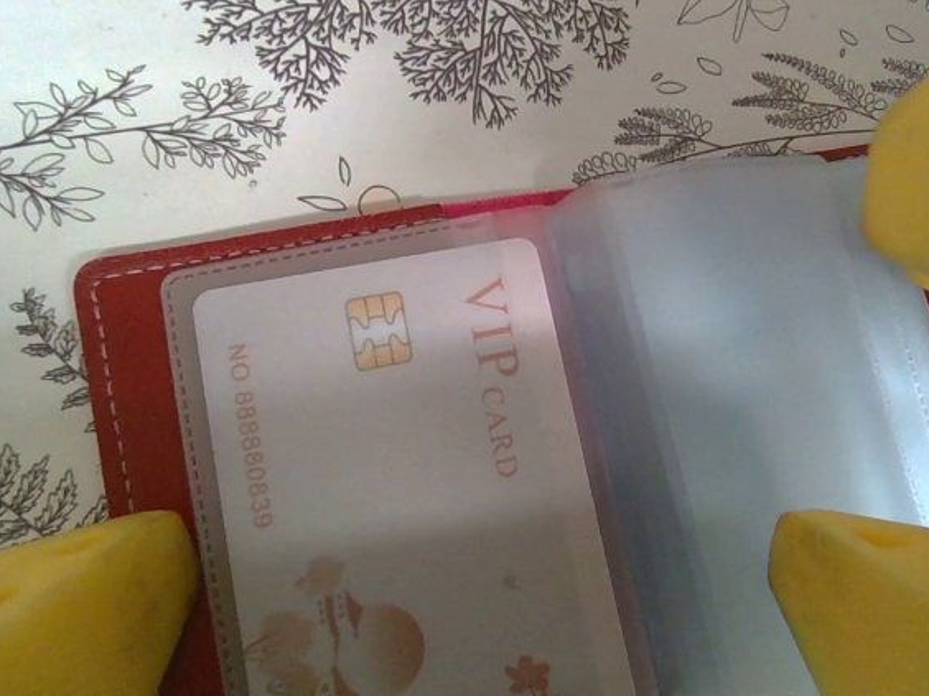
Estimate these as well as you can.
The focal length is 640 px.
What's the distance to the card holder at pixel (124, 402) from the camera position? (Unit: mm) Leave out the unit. 97
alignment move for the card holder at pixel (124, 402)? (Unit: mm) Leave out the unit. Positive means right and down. (-57, -16)
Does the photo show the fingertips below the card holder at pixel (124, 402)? yes
